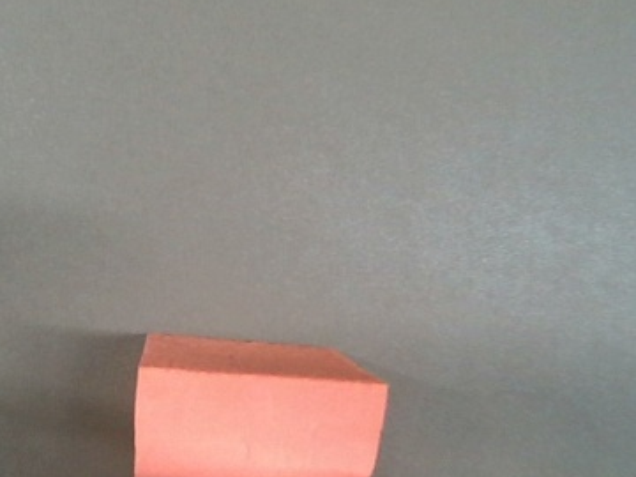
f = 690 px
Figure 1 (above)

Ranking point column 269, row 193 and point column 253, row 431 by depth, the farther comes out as point column 269, row 193.
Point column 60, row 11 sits 19.9 cm from the camera.
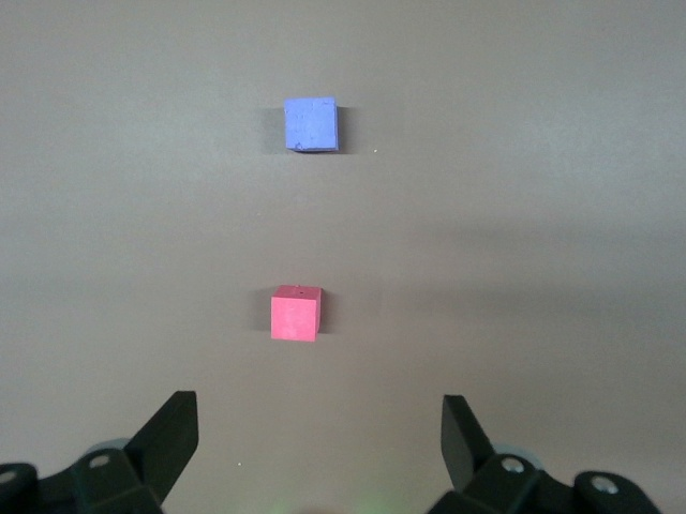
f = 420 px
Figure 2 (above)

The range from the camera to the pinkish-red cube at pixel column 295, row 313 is 55.2 cm.
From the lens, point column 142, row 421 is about 65.6 cm away.
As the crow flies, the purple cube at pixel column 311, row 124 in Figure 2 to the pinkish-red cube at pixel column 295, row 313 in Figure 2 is 24.1 cm.
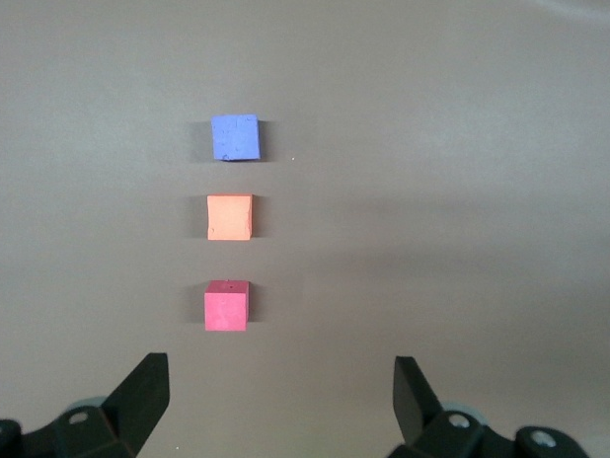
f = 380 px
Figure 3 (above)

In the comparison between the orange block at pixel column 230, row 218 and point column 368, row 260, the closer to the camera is the orange block at pixel column 230, row 218.
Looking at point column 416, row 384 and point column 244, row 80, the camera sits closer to point column 416, row 384.
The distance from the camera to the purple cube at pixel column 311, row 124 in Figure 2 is 50.5 cm.
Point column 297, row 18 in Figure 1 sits 21.3 cm from the camera.
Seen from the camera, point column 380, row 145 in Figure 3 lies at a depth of 59.8 cm.
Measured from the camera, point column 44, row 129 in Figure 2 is 57.2 cm away.
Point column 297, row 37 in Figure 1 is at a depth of 21.3 cm.
